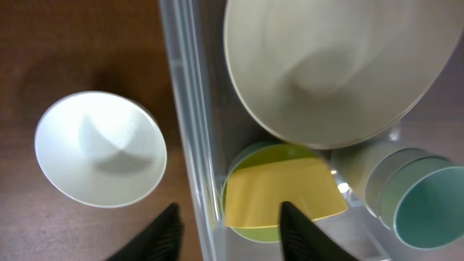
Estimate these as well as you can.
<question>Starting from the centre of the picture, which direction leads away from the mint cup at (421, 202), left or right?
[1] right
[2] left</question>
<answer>2</answer>
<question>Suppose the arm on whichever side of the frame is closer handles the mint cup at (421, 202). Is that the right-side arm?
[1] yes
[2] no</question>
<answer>1</answer>
